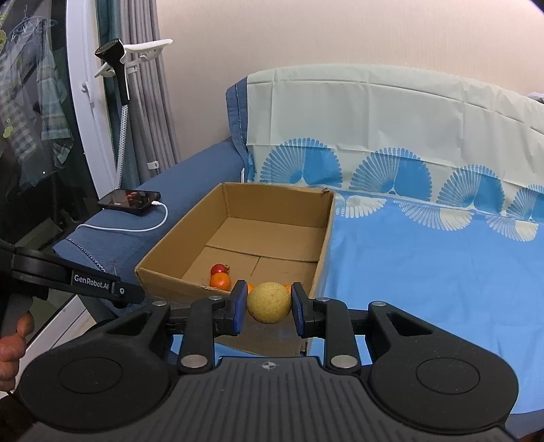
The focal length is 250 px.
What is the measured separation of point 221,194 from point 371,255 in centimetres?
39.1

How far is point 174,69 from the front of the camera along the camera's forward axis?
37.71 inches

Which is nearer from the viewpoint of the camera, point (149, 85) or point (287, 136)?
point (287, 136)

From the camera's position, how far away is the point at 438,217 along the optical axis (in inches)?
24.87

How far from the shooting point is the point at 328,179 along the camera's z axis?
0.782 meters

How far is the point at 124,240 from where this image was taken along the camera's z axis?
0.418m

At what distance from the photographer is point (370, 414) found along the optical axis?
3.8 cm

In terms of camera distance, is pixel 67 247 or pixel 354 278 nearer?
pixel 67 247

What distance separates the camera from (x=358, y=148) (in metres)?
0.718

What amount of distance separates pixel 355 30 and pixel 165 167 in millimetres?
999

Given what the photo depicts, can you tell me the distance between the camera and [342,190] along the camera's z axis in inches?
30.70

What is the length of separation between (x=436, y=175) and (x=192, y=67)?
1.058 meters

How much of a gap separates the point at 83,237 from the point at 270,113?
650 millimetres

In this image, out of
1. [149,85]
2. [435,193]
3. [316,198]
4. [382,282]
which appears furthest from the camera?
[149,85]

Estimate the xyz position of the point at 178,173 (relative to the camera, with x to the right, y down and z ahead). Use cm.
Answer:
(-25.1, -15.0, 65.5)

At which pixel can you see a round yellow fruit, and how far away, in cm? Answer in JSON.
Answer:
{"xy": [269, 302], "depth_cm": 12.6}

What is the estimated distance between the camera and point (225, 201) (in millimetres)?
649

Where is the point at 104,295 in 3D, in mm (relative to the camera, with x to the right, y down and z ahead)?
(-113, 46, 144)
